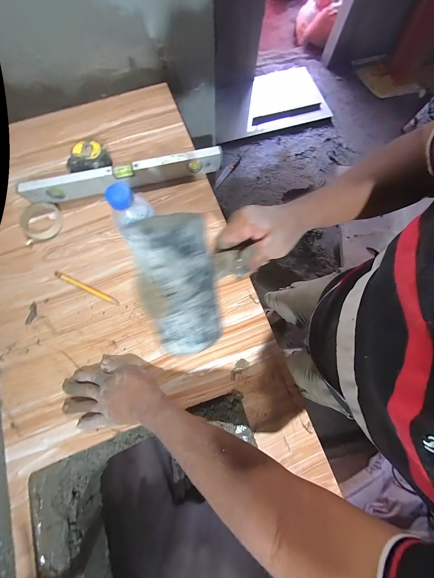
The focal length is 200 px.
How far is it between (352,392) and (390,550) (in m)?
0.141

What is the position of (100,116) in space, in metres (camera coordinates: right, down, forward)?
(-0.338, -0.502, 0.587)

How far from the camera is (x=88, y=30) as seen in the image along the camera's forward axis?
1.607ft

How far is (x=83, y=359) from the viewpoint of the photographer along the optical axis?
1.342 feet

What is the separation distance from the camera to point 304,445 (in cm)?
37.0

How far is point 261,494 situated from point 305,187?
1791 mm

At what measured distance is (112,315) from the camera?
0.428m

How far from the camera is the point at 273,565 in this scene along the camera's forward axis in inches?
7.41

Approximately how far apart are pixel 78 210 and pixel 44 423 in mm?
462

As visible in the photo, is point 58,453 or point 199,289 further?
point 58,453

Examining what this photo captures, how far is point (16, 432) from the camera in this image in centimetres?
38.2

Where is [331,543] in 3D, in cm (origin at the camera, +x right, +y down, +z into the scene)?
(9.6, 21.3, 16.9)

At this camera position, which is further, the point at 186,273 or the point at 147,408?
the point at 147,408

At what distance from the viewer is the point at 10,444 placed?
1.233 feet

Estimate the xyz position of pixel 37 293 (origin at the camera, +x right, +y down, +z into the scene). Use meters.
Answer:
(-0.394, 0.009, 0.443)

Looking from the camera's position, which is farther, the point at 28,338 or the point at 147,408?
the point at 28,338

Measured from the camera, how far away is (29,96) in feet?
1.834

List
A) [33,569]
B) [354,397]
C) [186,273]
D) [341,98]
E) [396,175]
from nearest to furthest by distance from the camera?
[186,273], [354,397], [396,175], [33,569], [341,98]

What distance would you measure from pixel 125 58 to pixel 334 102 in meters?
2.274

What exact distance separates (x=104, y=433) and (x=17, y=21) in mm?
895

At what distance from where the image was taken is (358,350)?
27.2 centimetres

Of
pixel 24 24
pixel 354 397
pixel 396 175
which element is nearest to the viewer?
pixel 354 397

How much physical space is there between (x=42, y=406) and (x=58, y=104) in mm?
803
